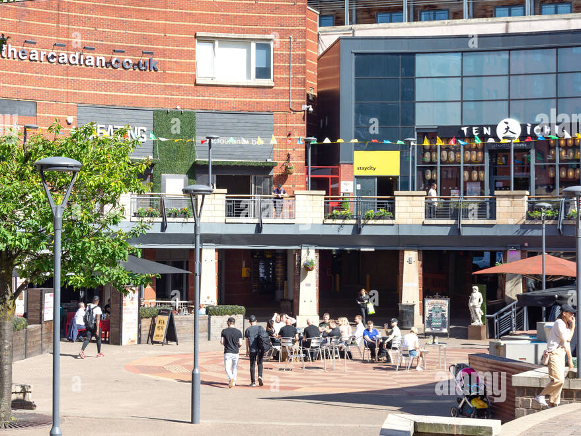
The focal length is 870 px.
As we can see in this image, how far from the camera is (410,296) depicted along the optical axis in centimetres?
3539

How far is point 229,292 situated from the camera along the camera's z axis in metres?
44.0

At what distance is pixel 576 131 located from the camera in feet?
137

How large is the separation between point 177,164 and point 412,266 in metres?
12.7

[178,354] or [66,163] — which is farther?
[178,354]

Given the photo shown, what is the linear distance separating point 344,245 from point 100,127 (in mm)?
11659

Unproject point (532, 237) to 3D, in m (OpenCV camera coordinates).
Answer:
(9.80, 0.81, 35.26)

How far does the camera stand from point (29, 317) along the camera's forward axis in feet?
91.0

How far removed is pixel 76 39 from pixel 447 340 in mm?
21633

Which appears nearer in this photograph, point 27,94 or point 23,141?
point 23,141

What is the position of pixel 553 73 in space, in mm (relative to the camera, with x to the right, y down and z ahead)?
(12569, -6878, 41849)

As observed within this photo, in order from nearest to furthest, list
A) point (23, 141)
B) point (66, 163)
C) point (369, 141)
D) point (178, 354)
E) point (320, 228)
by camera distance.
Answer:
1. point (66, 163)
2. point (23, 141)
3. point (178, 354)
4. point (320, 228)
5. point (369, 141)

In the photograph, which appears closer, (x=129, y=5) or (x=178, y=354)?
(x=178, y=354)

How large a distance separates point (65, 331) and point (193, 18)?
672 inches

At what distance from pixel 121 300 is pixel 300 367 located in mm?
7893

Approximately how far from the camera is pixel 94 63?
40.3 m

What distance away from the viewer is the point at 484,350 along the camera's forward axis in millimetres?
28717

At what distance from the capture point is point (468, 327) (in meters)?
34.2

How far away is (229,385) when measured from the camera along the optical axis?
2074 centimetres

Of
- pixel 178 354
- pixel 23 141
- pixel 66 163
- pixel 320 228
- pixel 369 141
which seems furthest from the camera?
pixel 369 141

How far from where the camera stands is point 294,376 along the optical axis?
22844 mm

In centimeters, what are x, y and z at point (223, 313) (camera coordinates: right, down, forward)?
(-252, 356, 3225)

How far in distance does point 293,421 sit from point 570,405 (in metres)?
4.94
